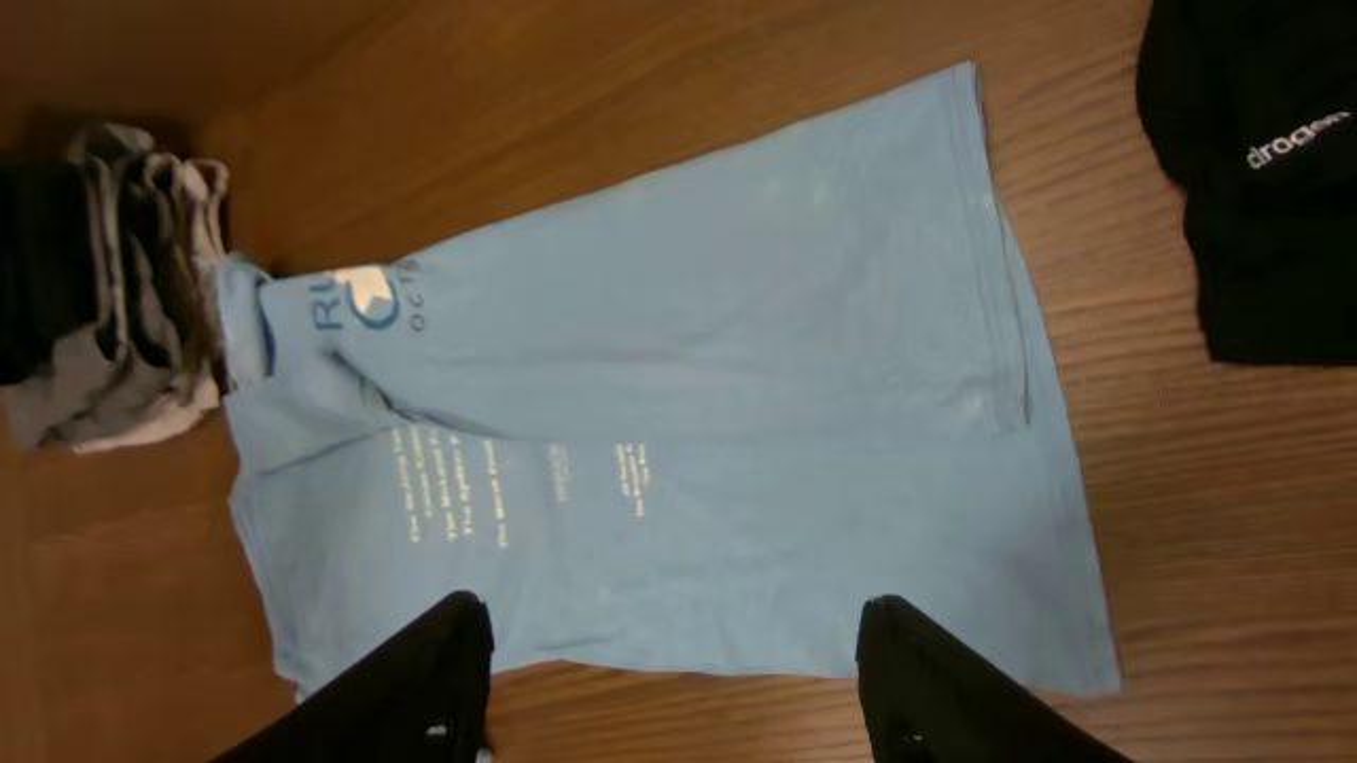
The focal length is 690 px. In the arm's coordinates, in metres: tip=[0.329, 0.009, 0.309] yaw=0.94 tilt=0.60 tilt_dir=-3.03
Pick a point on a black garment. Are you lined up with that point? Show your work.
Black garment: pixel (1262, 170)
Spot straight below the gripper: (916, 444)
Offset right in the image: about 0.147 m
Offset up in the image: about 0.130 m
Image right, in the arm's axes = (cos(yaw), sin(yaw)) = (cos(0.94), sin(0.94)) = (0.590, 0.808)
Image up, in the arm's axes = (-sin(yaw), cos(yaw)) = (-0.808, 0.590)
Move = offset right * image right + offset up * image up = 0.147 * (0.590, 0.808) + 0.130 * (-0.808, 0.590) = (-0.018, 0.195) m
Target = tip + move = (0.329, 0.009) + (-0.018, 0.195) = (0.311, 0.204) m
Length of the move = sqrt((-0.018)^2 + 0.195^2) = 0.196 m
Lined up (within 0.02 m)? 0.196 >= 0.02, so no
